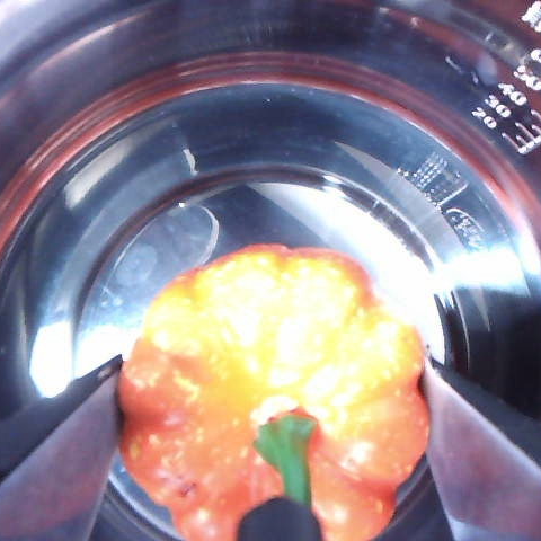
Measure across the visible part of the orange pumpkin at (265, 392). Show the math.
True span ≈ 6.7 cm
Opposite edges: (123, 392), (419, 392)
Apparent span = 419 − 123 = 296 px
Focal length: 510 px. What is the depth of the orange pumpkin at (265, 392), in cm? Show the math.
Distance from the camera = focal length × true span / apparent span = 510 × 6.7 / 296 = 11.5 cm
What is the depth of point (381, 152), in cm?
17.1
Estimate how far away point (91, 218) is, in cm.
17.1
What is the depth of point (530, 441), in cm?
9.0
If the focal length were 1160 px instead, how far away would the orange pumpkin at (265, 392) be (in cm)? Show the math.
Distance from the camera = focal length × true span / apparent span = 1160 × 6.7 / 296 = 26.3 cm
